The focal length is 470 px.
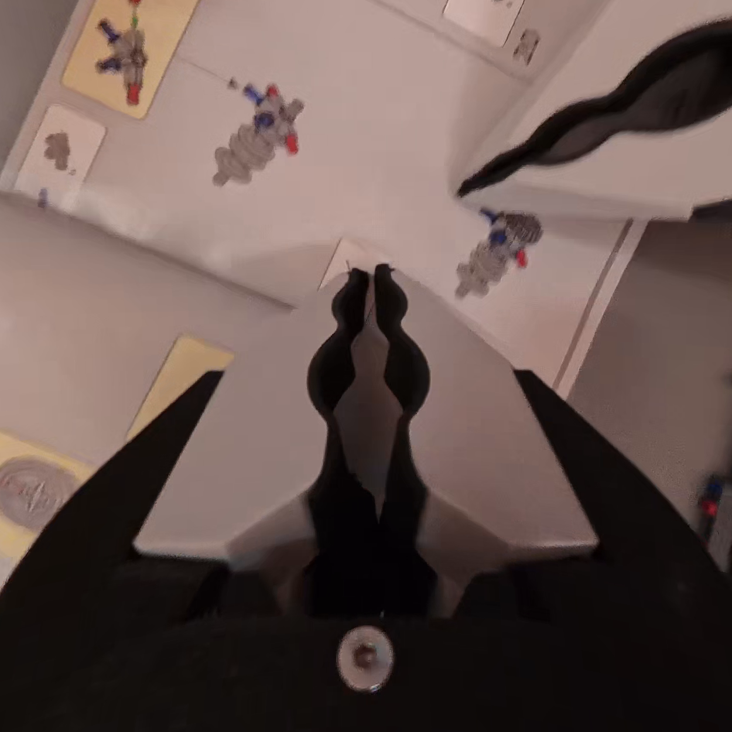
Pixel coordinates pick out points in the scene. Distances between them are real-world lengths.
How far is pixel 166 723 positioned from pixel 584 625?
46 millimetres

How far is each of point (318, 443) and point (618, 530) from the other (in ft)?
0.15

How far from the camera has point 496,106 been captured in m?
0.15

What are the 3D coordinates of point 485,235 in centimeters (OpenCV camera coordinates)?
(4.1, -4.5, 15.5)

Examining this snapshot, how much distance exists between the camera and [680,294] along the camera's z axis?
0.17 meters

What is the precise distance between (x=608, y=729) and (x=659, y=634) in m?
0.02

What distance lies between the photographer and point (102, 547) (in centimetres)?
6.7

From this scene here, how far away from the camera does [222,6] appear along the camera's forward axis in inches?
5.41

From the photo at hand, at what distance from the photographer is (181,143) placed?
14.1 cm

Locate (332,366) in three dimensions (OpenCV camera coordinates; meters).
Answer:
(-0.007, -0.001, 0.101)

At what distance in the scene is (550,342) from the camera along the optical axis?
6.37 inches

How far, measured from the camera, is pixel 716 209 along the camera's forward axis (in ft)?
0.34

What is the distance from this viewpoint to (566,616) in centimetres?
5.9

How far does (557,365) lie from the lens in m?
0.16

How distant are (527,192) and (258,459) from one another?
0.338ft

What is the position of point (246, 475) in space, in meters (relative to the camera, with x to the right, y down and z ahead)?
(-0.019, 0.017, 0.076)

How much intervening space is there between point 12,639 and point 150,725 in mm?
23
